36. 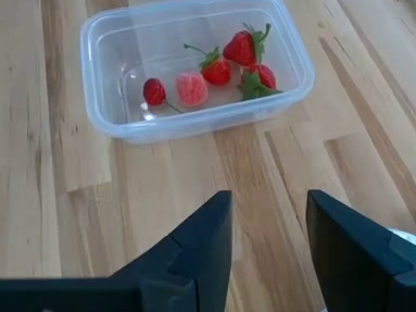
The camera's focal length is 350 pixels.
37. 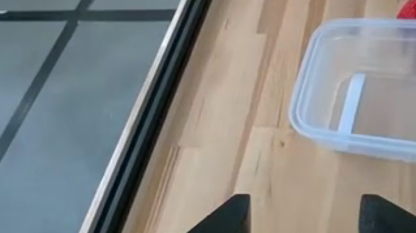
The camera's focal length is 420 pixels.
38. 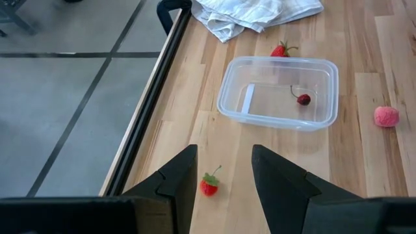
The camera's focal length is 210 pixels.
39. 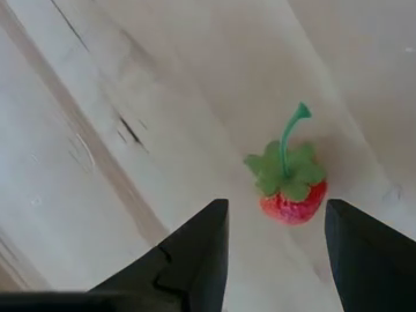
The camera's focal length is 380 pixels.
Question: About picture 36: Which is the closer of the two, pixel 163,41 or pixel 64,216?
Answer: pixel 64,216

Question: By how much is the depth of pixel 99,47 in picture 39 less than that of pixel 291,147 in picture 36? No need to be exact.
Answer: 6 in

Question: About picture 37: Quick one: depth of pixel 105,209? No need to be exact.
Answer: approximately 15 in

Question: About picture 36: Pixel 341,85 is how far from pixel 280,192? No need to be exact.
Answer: approximately 5 in

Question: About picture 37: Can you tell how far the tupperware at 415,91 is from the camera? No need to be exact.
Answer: approximately 14 in

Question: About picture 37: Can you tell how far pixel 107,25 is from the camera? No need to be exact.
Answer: approximately 82 in

